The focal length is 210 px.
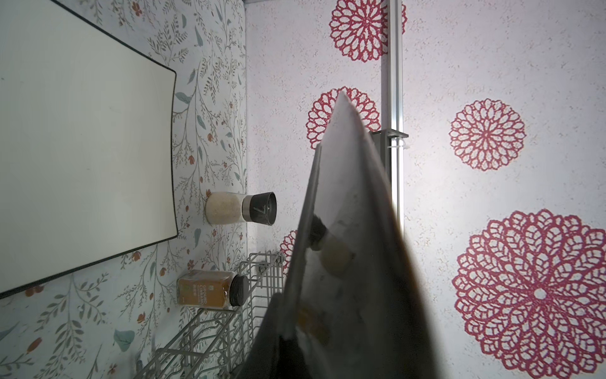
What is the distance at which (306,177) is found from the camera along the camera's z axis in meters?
0.63

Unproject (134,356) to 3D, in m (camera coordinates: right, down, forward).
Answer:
(-0.211, 0.204, 0.269)

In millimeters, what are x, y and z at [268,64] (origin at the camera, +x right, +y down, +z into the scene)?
(-98, -340, 647)

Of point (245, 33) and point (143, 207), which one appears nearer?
point (143, 207)

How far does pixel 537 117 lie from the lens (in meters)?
0.52

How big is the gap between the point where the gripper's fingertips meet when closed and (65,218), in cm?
23.2

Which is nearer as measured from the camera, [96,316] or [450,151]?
[96,316]

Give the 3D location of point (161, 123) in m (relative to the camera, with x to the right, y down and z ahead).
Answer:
(-0.187, -0.076, 0.285)

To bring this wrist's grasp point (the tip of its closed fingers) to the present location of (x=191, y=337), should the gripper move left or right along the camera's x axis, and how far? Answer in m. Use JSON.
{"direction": "left", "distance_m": 0.034}

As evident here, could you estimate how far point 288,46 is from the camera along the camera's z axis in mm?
638

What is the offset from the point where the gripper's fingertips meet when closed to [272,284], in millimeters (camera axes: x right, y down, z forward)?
(-83, 231, 539)

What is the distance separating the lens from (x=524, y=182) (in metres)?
0.53

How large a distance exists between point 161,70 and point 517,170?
0.77 metres

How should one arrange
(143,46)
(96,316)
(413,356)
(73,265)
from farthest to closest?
1. (143,46)
2. (96,316)
3. (73,265)
4. (413,356)

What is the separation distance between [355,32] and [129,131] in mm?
612

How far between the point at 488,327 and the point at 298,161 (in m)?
0.64

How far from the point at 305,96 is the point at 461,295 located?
2.159ft

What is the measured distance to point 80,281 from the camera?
0.21 metres

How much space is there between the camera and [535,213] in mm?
521

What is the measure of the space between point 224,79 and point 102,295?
435 mm

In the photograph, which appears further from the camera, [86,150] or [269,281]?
[269,281]

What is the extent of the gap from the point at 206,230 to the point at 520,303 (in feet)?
2.51

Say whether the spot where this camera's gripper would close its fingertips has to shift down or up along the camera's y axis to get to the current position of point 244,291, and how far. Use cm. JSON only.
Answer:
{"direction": "down", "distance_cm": 11.1}

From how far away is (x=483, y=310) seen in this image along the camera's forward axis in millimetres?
540

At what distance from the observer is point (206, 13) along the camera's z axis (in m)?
0.43

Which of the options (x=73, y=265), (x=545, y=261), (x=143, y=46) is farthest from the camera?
(x=545, y=261)

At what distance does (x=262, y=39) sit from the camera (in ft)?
2.13
